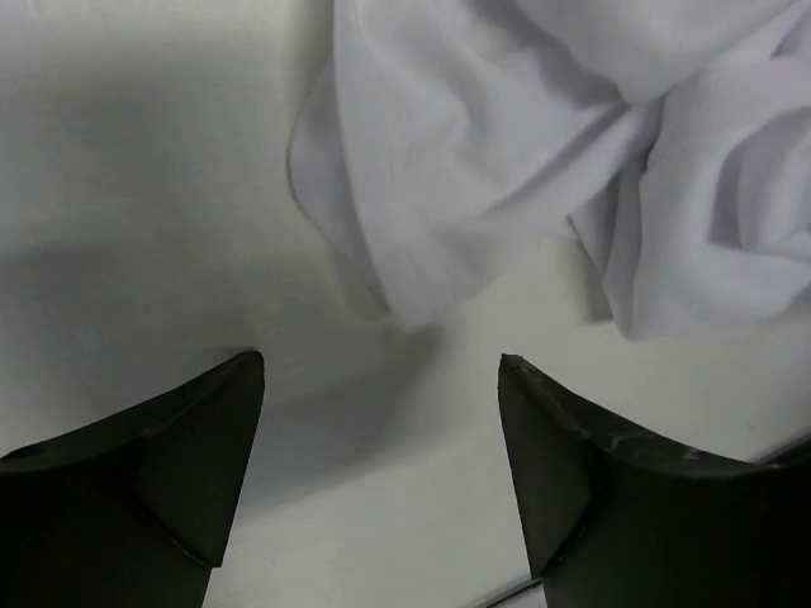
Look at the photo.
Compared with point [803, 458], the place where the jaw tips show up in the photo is higher.
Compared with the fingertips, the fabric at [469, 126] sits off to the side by 1.0 inches right.
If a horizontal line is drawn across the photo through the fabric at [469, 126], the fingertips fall below it.
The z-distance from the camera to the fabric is 5.6 inches.
